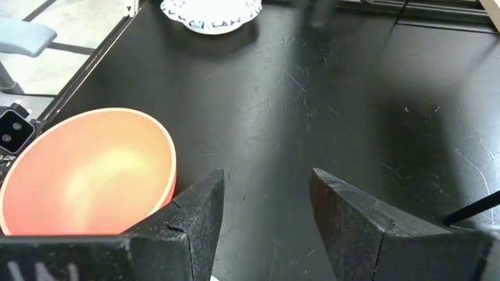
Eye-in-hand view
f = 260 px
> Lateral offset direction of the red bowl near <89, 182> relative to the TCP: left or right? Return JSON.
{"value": "left"}
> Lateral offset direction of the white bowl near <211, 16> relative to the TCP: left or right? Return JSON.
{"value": "left"}
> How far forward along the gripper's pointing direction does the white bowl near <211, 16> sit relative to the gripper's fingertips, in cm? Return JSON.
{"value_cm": 40.5}
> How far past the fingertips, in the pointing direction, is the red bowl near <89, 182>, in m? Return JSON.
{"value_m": 0.157}
